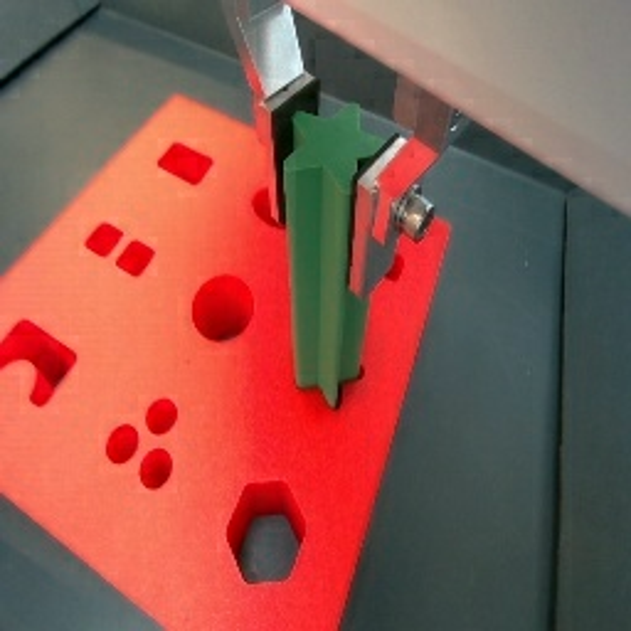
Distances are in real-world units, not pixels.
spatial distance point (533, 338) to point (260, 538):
22.9 centimetres
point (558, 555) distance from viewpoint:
22.8 centimetres
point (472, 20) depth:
6.6 centimetres
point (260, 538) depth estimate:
21.9 centimetres
